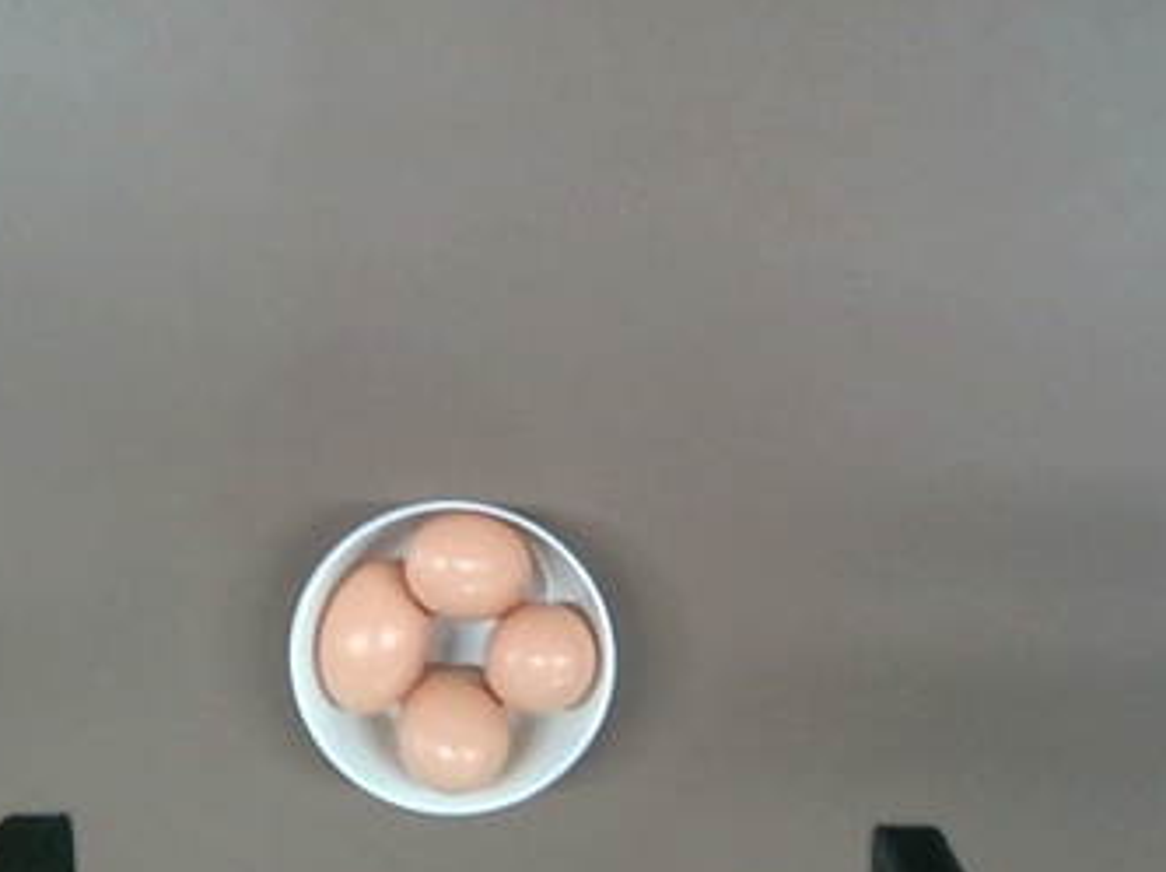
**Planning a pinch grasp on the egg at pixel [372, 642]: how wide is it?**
about 0.041 meters

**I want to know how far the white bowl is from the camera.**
about 0.513 meters

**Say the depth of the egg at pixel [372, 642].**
about 0.500 meters

